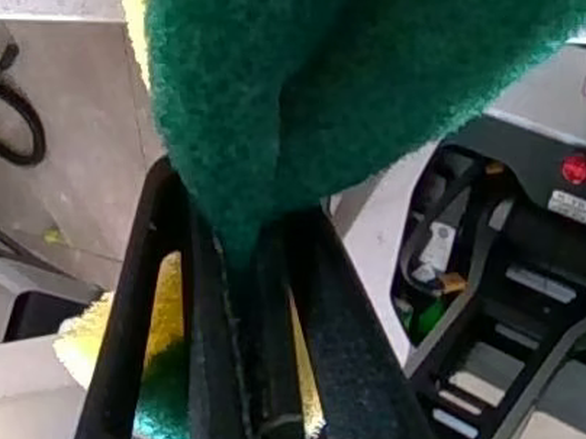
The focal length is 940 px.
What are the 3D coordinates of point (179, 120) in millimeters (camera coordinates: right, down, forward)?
(-13, -11, 99)

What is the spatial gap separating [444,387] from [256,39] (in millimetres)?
934

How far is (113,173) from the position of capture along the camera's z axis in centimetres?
173.9

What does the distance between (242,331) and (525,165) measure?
0.944 metres

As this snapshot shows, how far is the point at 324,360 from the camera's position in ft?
0.337

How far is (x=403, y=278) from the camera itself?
1.174m

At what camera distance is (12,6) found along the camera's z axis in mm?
420

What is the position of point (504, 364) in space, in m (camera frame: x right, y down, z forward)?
(0.212, 0.150, 1.016)

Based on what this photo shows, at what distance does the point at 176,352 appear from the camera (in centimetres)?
11.5

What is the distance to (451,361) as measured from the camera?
40.88 inches

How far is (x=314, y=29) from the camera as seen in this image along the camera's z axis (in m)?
0.097

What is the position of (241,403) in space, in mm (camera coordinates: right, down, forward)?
(-6, 19, 96)

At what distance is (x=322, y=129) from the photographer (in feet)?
0.340

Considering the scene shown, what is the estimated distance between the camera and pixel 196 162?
10.2 centimetres
